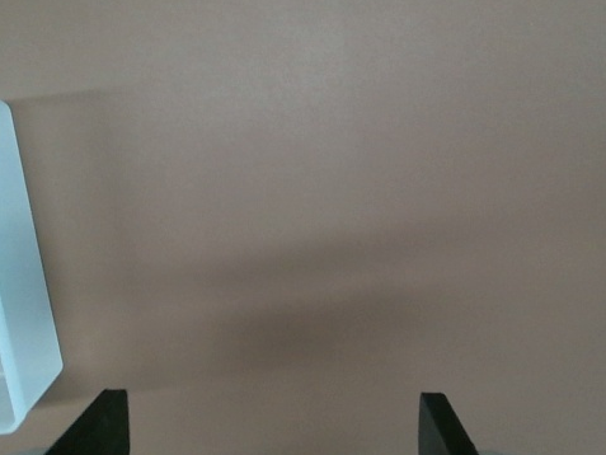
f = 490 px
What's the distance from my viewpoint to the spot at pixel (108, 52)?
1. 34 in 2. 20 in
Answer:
2.
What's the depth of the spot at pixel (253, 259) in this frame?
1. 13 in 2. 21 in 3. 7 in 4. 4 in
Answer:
2.
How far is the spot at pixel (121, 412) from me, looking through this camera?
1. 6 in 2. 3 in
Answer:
1.
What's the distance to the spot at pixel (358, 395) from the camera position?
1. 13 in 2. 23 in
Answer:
2.
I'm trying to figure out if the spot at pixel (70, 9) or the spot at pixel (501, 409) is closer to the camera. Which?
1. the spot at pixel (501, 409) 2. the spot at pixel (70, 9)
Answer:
2.
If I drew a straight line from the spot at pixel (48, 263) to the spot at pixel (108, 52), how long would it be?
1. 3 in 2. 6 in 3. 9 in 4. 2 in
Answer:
3.
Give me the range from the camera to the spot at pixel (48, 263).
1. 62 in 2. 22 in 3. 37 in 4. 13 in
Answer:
2.
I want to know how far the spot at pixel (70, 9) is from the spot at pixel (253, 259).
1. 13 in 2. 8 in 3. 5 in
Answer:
1.
